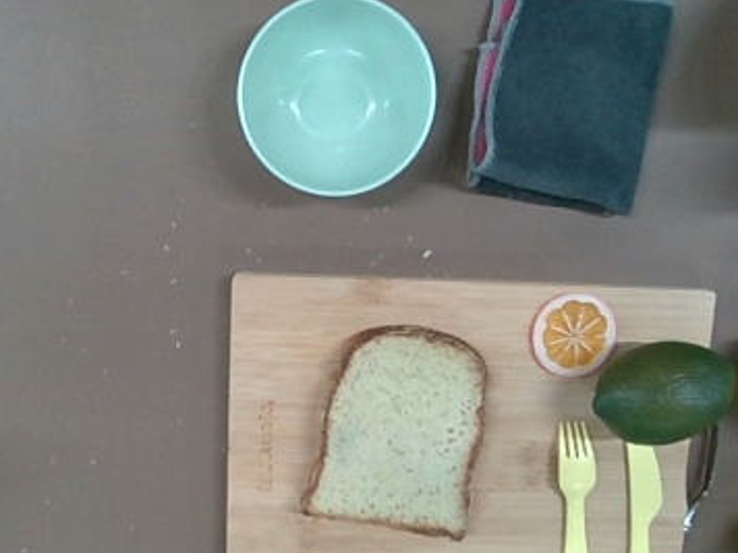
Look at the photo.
The plain slice located at 405,417 is approximately 0.105m in width.
From the look of it, the cutting board is 0.551m from the camera.
